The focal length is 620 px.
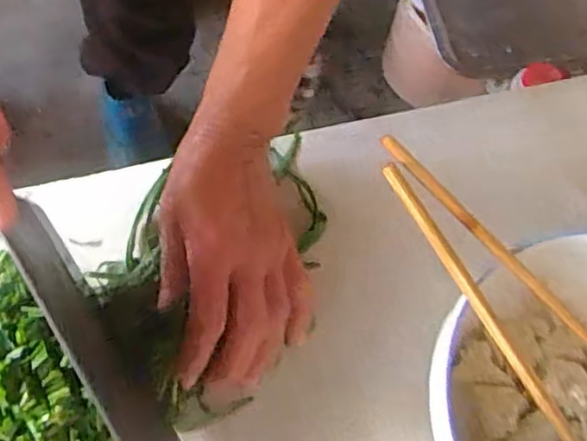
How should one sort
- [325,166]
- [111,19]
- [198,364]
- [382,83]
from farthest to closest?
[382,83] > [111,19] > [325,166] > [198,364]

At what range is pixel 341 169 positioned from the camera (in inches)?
17.01

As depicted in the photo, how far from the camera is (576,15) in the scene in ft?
2.52

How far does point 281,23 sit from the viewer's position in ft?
1.09

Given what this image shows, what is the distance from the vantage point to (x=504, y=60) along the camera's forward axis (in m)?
0.74

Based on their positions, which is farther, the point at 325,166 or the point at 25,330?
the point at 325,166

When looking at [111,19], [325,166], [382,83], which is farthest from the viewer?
[382,83]

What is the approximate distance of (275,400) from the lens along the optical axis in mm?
386

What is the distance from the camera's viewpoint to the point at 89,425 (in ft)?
1.15

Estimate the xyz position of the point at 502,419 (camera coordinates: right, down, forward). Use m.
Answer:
(0.104, 0.099, 0.362)

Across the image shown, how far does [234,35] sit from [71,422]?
232 millimetres

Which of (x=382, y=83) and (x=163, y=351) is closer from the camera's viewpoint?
(x=163, y=351)

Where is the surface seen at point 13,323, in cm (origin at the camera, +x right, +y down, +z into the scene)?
(-16.3, 5.9, 35.6)

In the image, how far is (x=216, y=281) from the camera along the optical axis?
0.35m

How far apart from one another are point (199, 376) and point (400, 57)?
2.137 ft

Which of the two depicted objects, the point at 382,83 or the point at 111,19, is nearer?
the point at 111,19

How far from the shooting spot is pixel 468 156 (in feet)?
1.51

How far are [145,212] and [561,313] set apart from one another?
0.792ft

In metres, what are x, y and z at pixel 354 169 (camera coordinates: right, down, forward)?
(0.039, -0.037, 0.434)

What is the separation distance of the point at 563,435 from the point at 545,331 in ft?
0.20

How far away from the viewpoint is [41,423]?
0.34 meters

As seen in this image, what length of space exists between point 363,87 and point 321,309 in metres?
0.62

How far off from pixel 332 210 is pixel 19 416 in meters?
0.22
